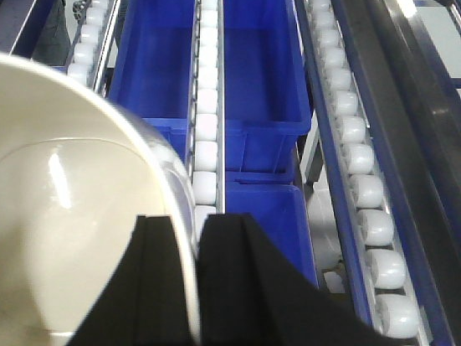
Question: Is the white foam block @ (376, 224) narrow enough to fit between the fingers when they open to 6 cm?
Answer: yes

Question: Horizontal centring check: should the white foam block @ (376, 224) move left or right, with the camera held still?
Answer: left

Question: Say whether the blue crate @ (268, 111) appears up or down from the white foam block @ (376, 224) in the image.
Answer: up

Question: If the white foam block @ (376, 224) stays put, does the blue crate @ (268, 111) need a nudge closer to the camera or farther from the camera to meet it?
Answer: closer

